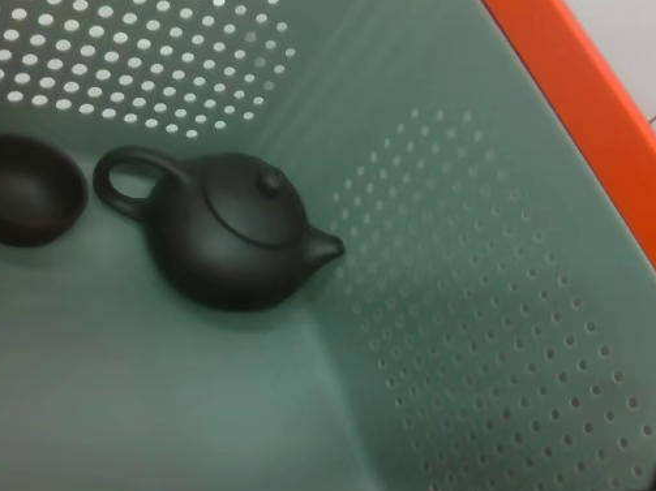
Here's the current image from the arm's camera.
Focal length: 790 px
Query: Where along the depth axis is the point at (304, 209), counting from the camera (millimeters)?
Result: 388 mm
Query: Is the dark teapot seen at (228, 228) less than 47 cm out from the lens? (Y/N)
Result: Y
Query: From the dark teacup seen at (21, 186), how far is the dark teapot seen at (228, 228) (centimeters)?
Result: 8.7 cm
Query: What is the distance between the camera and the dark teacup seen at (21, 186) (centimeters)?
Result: 33.8 cm
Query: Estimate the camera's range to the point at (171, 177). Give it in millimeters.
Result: 368 mm
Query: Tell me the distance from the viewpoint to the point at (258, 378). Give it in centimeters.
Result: 35.8 cm
